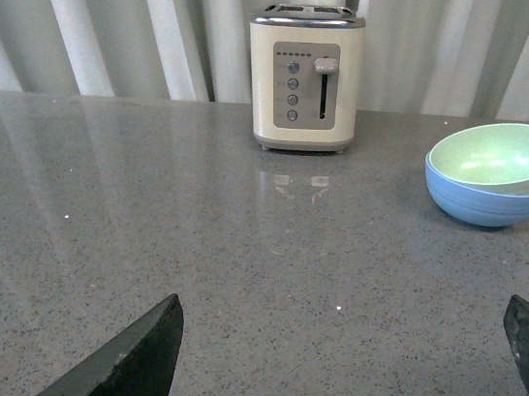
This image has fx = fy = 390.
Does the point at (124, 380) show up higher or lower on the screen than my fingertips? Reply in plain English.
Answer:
In the camera image, the point at (124, 380) appears lower than the fingertips.
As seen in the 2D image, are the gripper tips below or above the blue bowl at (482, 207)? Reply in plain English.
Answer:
In the 2D image, the gripper tips are below the blue bowl at (482, 207).
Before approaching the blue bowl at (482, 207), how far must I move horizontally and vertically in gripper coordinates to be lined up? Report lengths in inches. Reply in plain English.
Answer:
The sideways and vertical offset from the gripper's axis to the blue bowl at (482, 207) is 6.6 inches to the right and 4.1 inches down.
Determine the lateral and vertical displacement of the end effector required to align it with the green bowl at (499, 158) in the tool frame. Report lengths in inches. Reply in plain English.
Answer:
Move 8.9 inches to the right and 3.5 inches down.
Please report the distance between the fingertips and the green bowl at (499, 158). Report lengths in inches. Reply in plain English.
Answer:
17.2 inches away.
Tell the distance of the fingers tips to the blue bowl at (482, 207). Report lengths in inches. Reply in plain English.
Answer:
I'd put it at 12.8 inches.
